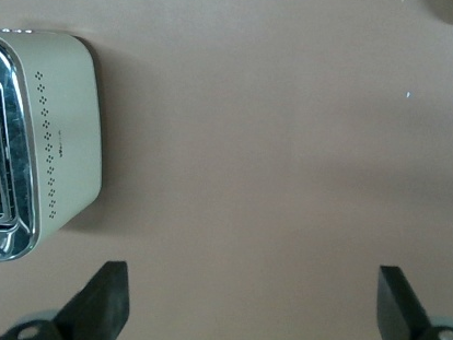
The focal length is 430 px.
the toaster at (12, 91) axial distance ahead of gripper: 10.5 inches
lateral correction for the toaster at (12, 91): left
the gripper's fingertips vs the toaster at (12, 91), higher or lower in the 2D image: lower
